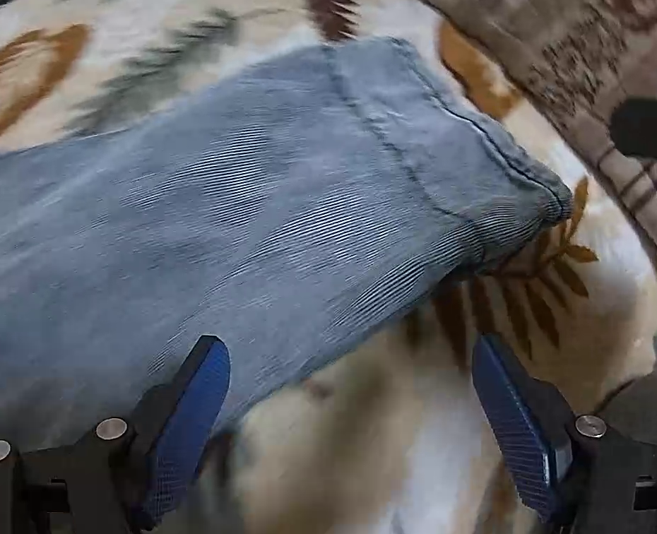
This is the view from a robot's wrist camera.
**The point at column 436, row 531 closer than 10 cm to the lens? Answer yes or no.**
No.

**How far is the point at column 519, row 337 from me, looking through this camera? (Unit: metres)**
0.210 m.

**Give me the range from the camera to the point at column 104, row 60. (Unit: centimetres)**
28.2 cm.

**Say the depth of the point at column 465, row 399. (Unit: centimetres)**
19.0 cm.

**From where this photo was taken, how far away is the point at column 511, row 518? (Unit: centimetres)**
16.9 cm.

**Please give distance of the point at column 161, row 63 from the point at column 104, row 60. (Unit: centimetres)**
5.3 cm.

